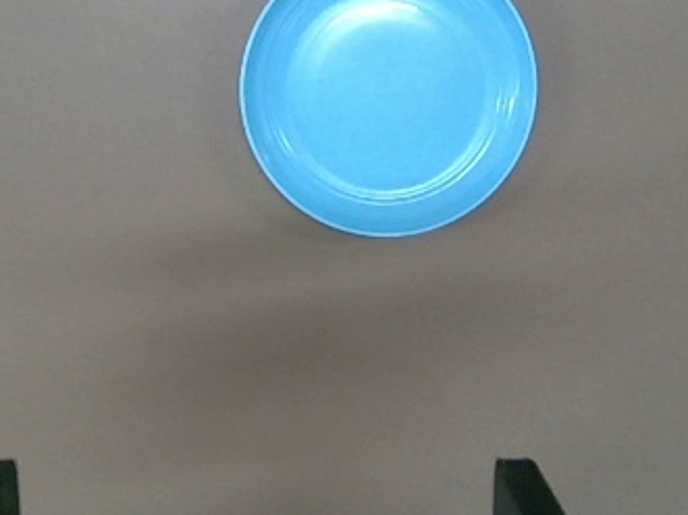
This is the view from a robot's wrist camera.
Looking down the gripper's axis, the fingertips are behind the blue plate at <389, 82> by 399 millimeters.
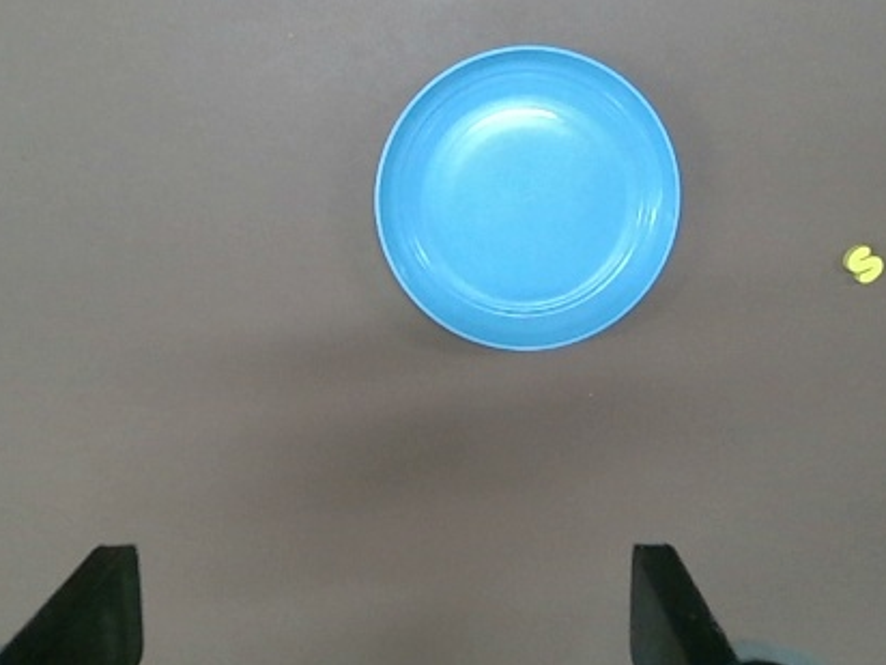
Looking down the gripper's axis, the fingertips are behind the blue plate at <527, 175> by 401 millimeters.
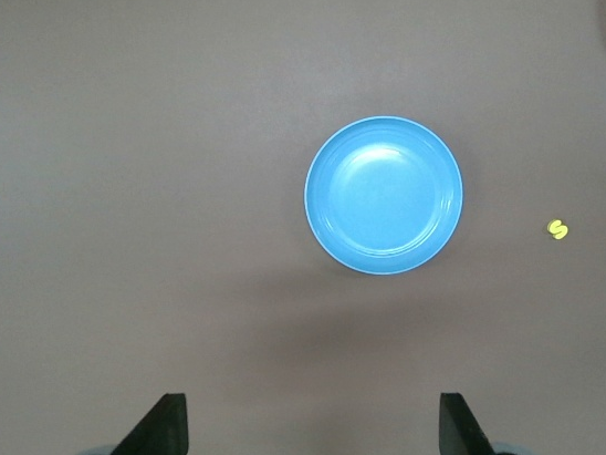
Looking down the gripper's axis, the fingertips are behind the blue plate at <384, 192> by 399 millimeters.
